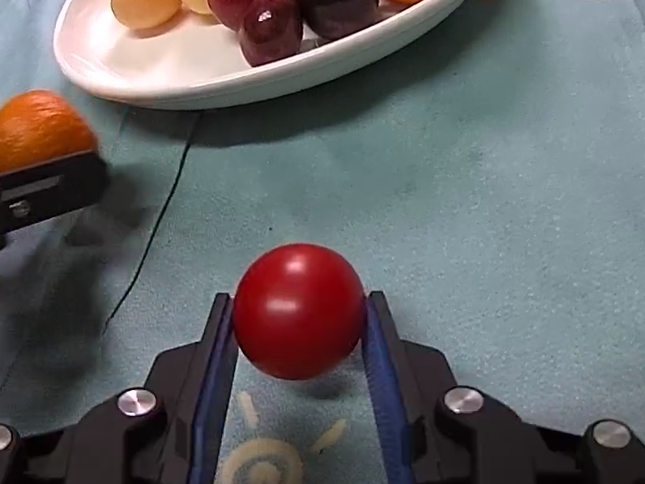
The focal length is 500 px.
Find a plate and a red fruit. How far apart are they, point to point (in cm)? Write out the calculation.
Plate: at (189, 63), depth ≈ 23.3 cm
Red fruit: at (297, 309), depth ≈ 10.3 cm
Gap across the image ≈ 10.0 cm
Depth gap = 23.3 − 10.3 = 13.0 cm
Straight-line distance = √(gap across the image² + depth gap²) = √(10.0² + 13.0²) = 16.4 cm
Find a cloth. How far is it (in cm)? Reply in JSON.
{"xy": [603, 199], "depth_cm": 13.6}
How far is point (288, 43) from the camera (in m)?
0.191
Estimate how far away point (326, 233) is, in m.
0.161
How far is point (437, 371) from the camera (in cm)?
8.8
